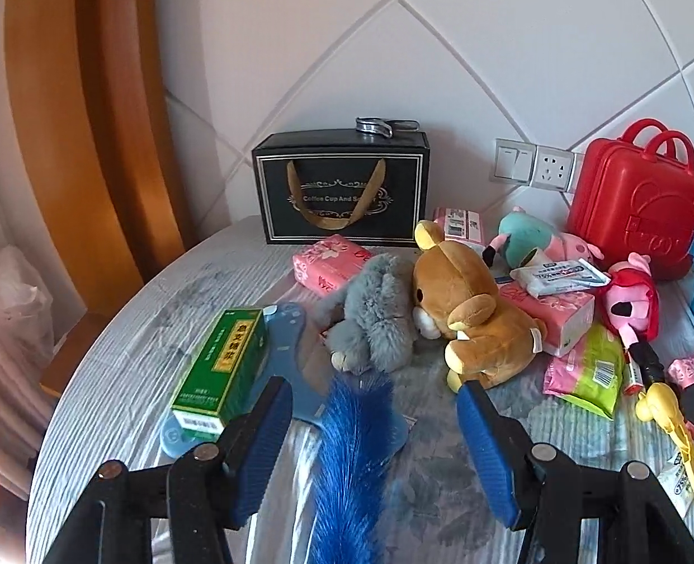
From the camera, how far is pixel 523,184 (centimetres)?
It's roughly 56.8 centimetres from the lens.
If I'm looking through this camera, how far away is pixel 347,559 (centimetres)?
I'd say 19.5 centimetres.
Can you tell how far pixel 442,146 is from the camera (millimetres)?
559 millimetres, roughly.
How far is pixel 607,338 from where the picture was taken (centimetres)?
It's 34.5 centimetres away.
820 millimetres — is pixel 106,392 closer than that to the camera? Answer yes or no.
Yes.
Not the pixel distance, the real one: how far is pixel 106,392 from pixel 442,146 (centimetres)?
Roughly 65.0 centimetres.
